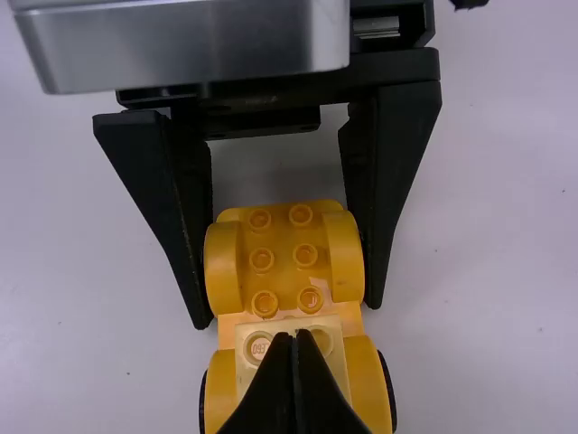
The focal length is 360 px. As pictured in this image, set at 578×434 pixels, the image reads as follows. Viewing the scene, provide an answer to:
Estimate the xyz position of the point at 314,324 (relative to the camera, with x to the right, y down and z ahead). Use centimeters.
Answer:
(0.7, 3.1, 10.7)

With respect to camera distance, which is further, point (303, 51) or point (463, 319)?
point (463, 319)

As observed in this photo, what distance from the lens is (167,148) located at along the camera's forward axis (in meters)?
0.10

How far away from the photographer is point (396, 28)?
0.10 m

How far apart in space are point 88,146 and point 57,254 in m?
0.06

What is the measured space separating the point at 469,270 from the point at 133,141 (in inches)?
5.23

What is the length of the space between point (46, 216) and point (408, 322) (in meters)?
0.17

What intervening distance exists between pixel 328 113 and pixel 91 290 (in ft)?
0.44

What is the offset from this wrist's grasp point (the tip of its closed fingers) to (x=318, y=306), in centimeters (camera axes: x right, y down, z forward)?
(0.8, -0.8, 1.8)

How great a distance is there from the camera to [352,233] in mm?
116

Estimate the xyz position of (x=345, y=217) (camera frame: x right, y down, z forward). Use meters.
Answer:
(0.019, -0.001, 0.120)

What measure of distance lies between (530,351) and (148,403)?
145 mm

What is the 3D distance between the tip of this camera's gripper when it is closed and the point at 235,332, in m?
0.02

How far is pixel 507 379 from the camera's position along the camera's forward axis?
0.422ft

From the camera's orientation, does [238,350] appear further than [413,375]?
No

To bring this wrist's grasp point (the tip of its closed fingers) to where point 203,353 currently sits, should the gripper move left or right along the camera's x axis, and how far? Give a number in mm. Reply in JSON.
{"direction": "left", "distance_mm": 34}

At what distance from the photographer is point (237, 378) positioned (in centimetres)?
10.4

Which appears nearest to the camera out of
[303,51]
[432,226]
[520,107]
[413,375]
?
[303,51]

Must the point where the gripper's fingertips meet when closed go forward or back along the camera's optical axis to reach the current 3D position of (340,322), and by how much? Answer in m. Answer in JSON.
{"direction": "forward", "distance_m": 0.018}

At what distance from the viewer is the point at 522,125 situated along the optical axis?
17.0cm

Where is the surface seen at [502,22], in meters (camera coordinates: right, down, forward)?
(0.119, -0.111, 0.196)

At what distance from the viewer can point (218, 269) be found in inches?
4.44

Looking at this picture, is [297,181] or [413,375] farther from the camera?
[297,181]

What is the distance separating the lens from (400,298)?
0.463 feet

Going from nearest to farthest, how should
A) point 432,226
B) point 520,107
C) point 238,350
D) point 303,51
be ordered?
point 303,51, point 238,350, point 432,226, point 520,107

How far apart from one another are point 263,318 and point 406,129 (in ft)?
0.24

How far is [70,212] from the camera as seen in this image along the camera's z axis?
0.535 feet
